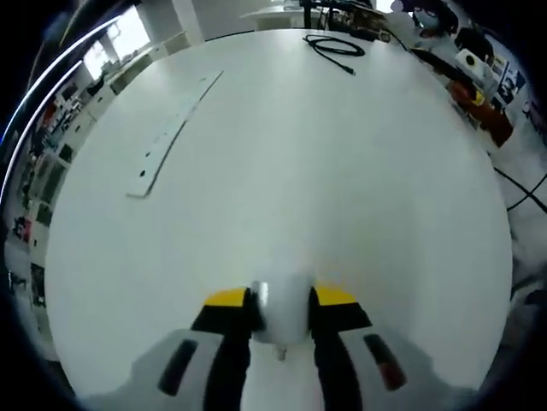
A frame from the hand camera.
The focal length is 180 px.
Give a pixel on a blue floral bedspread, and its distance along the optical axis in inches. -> I can't spot any blue floral bedspread.
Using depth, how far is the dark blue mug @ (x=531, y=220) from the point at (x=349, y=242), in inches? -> I don't see a dark blue mug.
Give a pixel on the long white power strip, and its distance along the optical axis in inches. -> (x=171, y=137), 8.6 inches
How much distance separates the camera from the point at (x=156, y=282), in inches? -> The point at (x=156, y=282) is at a depth of 5.5 inches.
